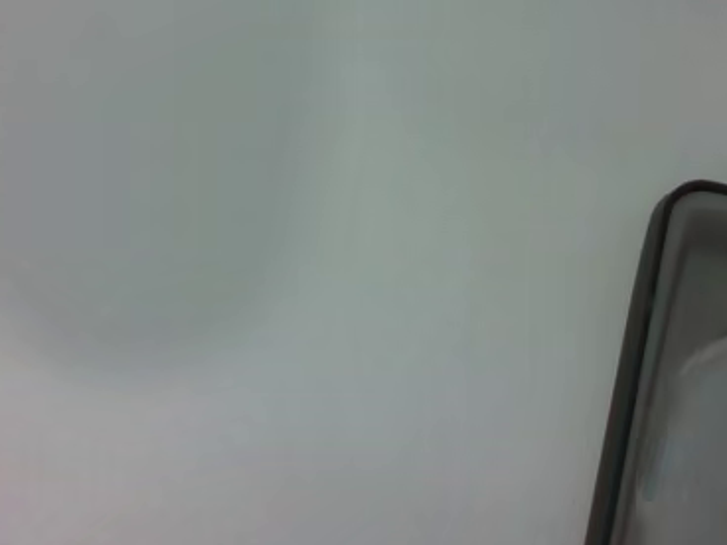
* **lens-to-spot at (522, 413) distance:** 28 cm
* **the spot at (350, 91) to the spot at (48, 44) dist:** 7 cm
* **sensor-to-spot at (145, 484) distance:** 29 cm
* **depth at the spot at (48, 44):** 29 cm
* **the spot at (589, 204) depth (from camera):** 28 cm
